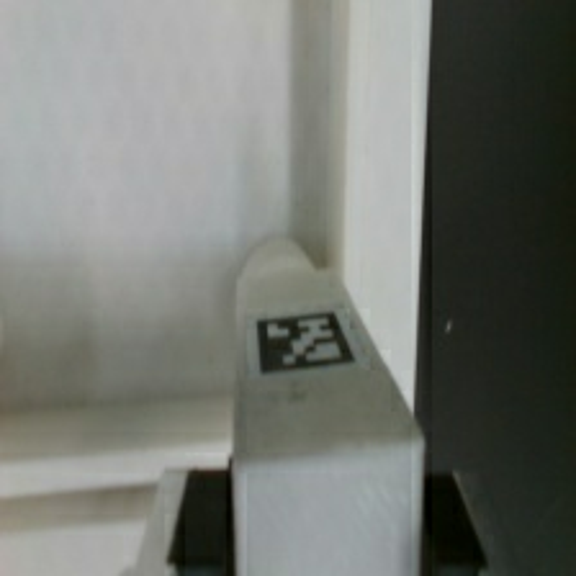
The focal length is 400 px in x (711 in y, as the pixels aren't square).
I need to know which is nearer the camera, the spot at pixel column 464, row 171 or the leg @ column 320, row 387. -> the leg @ column 320, row 387
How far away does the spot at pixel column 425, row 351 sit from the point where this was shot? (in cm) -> 17.3 centimeters
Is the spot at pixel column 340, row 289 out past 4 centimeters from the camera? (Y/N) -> Y
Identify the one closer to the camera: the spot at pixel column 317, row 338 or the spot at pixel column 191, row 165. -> the spot at pixel column 317, row 338
